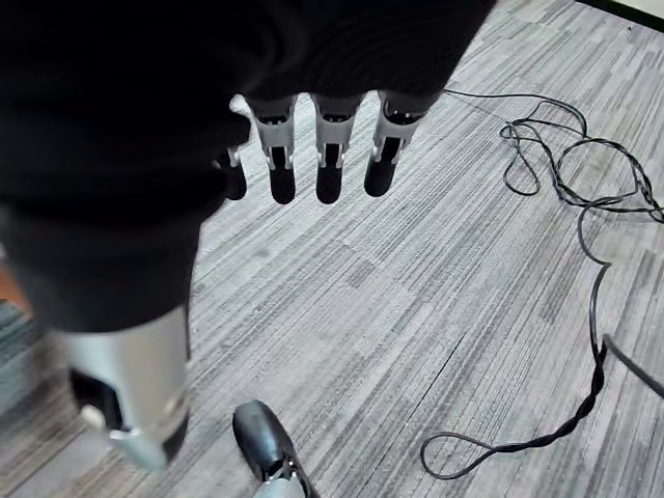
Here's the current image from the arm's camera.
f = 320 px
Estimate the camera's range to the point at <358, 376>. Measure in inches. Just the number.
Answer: 24.3
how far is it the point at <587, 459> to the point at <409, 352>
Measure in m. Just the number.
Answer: 0.348
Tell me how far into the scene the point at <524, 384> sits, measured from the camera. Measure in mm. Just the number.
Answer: 624
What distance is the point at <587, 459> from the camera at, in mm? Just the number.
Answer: 568
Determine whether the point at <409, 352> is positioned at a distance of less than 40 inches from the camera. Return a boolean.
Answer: true
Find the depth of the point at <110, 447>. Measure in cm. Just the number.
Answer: 52.7
